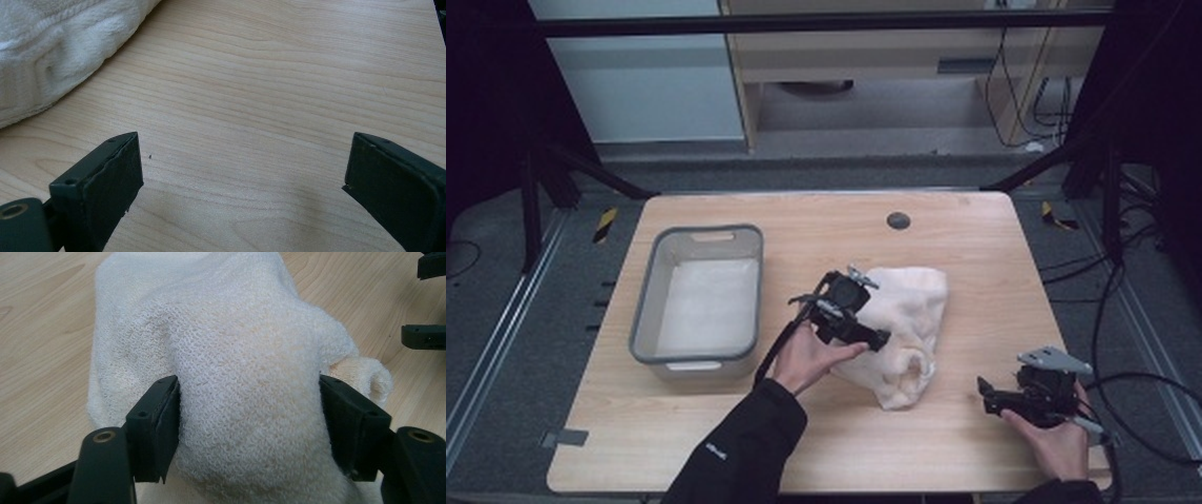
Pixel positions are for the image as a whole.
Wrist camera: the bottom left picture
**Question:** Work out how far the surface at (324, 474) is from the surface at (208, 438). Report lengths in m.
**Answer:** 0.042 meters

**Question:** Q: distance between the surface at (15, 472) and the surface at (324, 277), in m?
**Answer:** 0.324 meters

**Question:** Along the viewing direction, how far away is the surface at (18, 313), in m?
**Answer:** 0.193 meters

